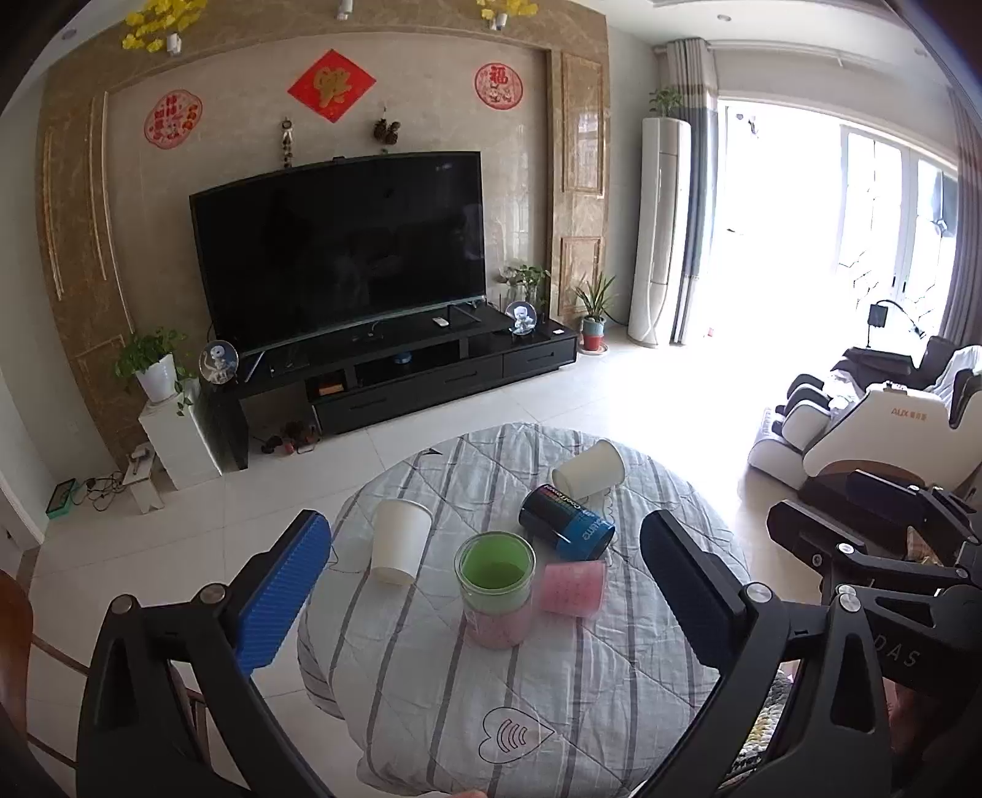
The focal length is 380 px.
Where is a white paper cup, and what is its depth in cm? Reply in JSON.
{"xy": [590, 470], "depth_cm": 49.9}
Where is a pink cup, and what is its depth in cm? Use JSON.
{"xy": [574, 587], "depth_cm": 35.2}
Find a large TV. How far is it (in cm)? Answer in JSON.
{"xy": [344, 246], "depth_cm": 157.8}
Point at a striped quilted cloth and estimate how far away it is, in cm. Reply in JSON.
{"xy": [553, 706], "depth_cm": 27.9}
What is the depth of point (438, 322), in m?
1.964
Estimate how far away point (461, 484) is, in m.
0.554
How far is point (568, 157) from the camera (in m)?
1.947
